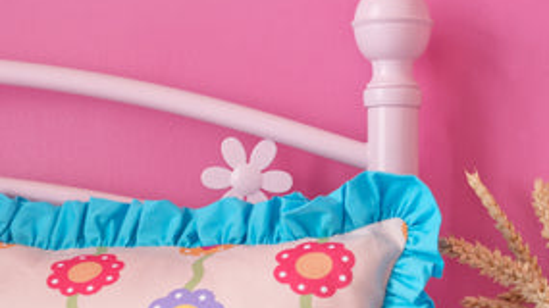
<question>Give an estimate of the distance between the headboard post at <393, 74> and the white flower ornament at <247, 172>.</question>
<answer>0.16 m</answer>
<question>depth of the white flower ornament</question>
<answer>1.70 m</answer>
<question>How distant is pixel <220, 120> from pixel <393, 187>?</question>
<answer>0.20 m</answer>
